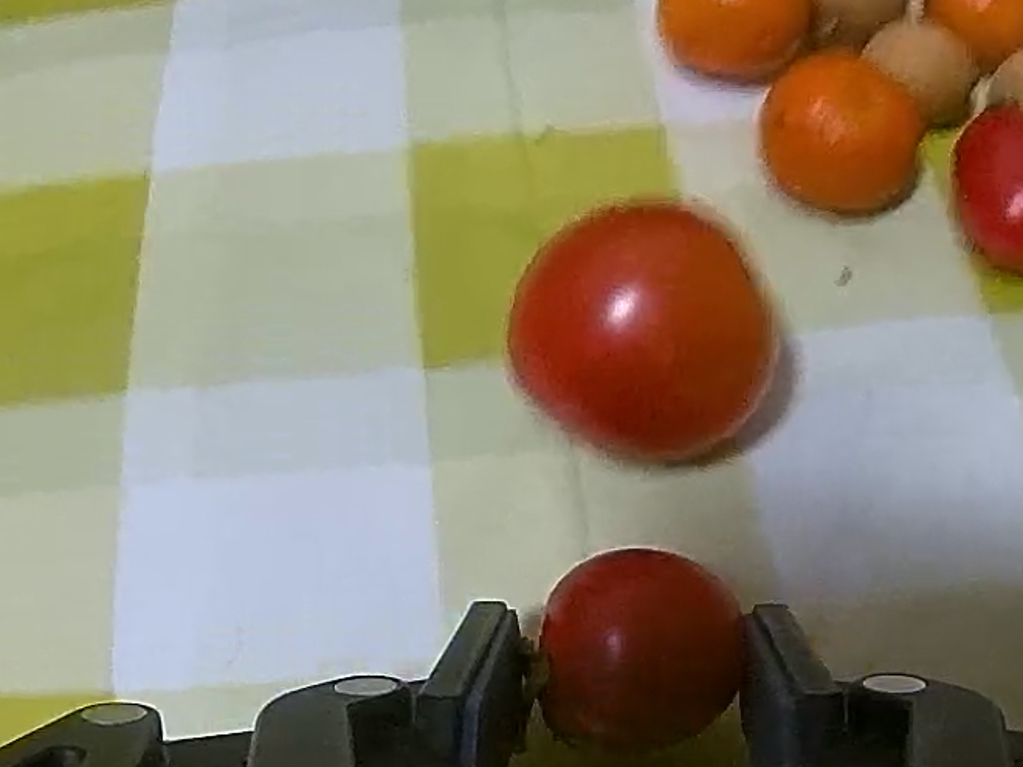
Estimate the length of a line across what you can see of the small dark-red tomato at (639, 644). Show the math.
True span ~ 2.6 cm
Opposite edges: (636, 549), (644, 750)
Apparent span = sqrt((644 - 636)**2 + (750 - 549)**2) = 201 px
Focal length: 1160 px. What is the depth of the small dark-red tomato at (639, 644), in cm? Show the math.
Distance from the camera = focal length * true span / apparent span = 1160 * 2.6 / 201 = 15.0 cm
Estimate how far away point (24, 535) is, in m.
0.18
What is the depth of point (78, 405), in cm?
19.3
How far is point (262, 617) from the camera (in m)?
0.18
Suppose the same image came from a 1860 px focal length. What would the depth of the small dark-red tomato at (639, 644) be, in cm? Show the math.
Distance from the camera = focal length * true span / apparent span = 1860 * 2.6 / 201 = 24.1 cm
